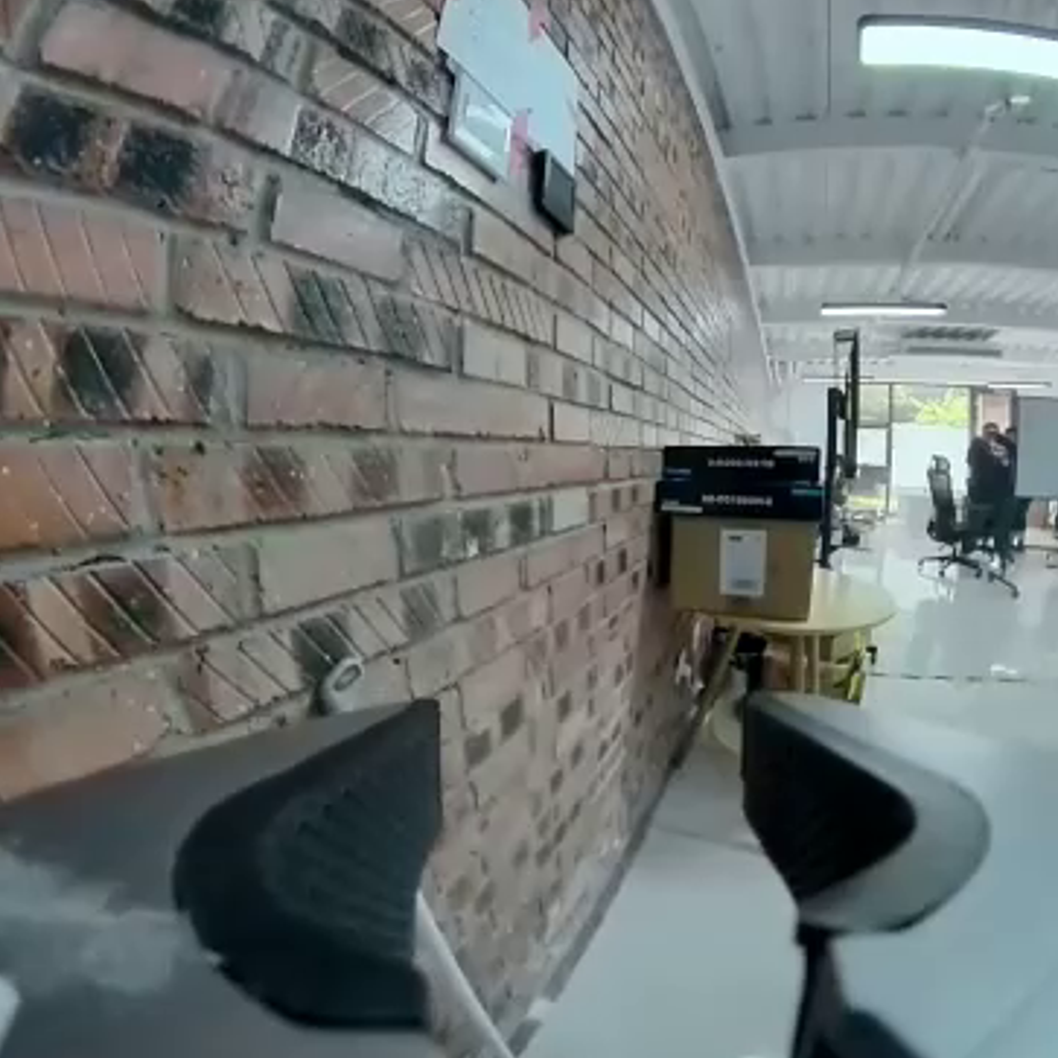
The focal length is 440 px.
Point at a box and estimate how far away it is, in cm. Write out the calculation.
Pixel: (753, 566)
Opposite edges: (671, 561), (811, 572)
Size in pixels = sqrt((811 - 671)^2 + (572 - 561)^2) = 140 px
Real size: about 30.7 cm
Distance = focal length * real size / size in pixels = 440 * 30.7 / 140 = 96.5 cm
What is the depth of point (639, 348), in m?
0.848
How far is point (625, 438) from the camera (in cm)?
79.7
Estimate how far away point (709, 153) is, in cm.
158.4
